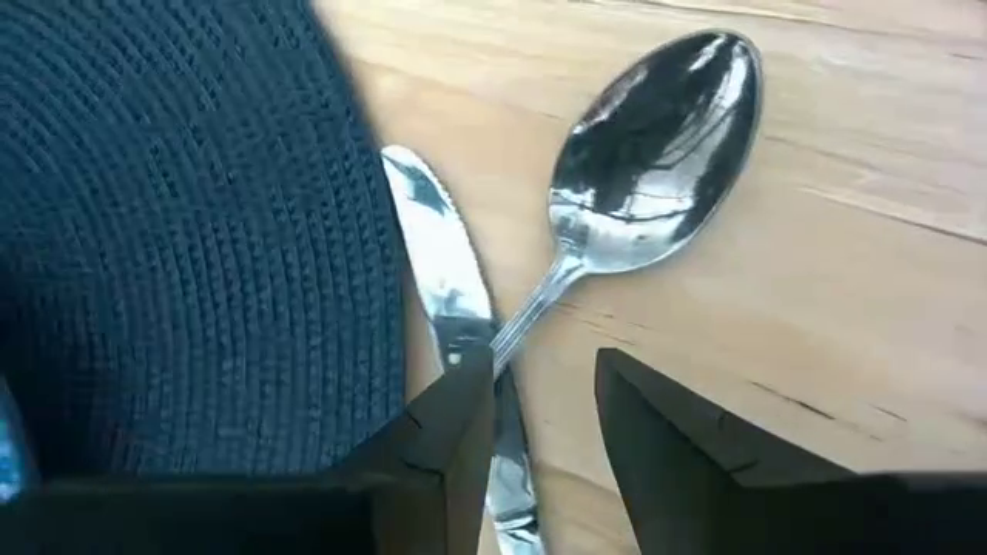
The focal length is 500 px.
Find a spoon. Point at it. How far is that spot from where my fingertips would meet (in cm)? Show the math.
Where the fingertips would meet: pixel (544, 365), depth: about 10.9 cm
Spoon: pixel (653, 156), depth: about 11.5 cm
Ahead = object depth - fingertip depth = 11.5 - 10.9 = 0.6 cm
Right of the fingertips: about 2.6 cm
Down from the fingertips: about -4.8 cm
Distance = sqrt(ahead^2 + right^2 + down^2) = sqrt(0.6^2 + 2.6^2 + (-4.8)^2) = 5.5 cm
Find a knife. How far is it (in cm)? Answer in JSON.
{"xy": [451, 284], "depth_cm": 13.9}
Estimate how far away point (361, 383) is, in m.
0.144
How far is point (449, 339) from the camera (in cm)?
14.0
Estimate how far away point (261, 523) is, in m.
0.034
